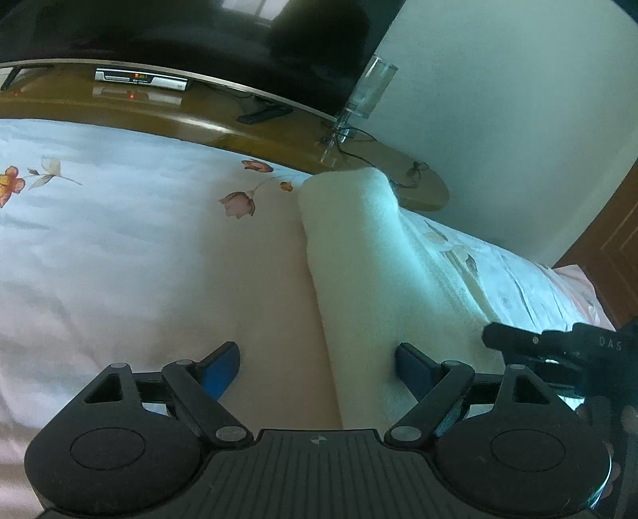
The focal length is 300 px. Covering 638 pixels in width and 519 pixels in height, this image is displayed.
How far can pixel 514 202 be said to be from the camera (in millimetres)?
1181

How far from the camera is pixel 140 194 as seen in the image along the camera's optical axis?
0.170 meters

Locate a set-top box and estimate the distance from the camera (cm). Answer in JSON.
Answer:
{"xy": [139, 78], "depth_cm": 49.1}

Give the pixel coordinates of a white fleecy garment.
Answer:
(379, 279)

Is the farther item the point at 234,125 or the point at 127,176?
the point at 234,125

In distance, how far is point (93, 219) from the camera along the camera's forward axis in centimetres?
13.8

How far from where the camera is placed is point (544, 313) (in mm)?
387

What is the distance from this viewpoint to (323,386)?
156 millimetres

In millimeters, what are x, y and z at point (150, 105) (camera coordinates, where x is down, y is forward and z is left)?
(-374, 498, 367)

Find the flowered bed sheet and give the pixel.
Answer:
(139, 260)

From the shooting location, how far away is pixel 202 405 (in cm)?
7.1

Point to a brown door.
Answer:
(614,248)

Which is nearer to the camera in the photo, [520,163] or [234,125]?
[234,125]

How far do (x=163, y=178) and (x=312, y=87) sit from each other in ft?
1.794

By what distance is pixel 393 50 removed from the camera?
0.710 metres

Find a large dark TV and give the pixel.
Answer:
(179,31)

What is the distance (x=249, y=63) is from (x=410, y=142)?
64.4cm

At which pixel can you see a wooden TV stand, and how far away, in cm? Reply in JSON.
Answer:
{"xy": [278, 135], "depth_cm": 58.6}

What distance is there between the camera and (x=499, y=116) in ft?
2.875

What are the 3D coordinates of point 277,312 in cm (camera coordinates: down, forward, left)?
(2.1, 17.4, 2.4)

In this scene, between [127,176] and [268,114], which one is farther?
[268,114]

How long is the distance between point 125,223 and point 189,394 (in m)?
0.127

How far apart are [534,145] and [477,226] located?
0.499 m
